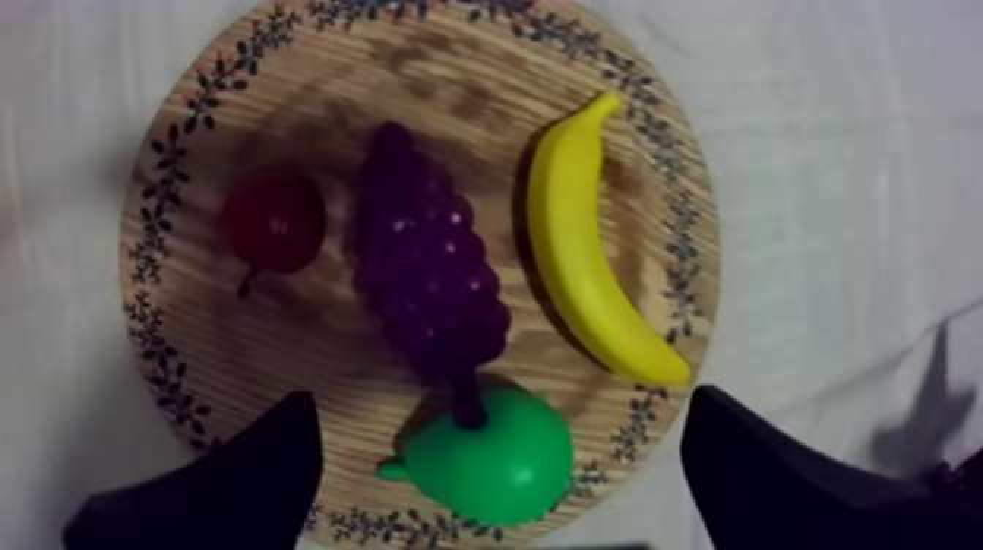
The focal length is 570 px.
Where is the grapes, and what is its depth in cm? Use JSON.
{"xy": [423, 271], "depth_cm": 22.9}
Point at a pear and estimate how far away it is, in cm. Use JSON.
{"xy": [490, 452], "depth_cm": 24.0}
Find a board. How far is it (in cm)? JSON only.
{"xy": [293, 351], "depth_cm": 27.7}
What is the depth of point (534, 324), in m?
0.300
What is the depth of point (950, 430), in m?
0.397
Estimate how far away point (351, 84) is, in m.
0.268
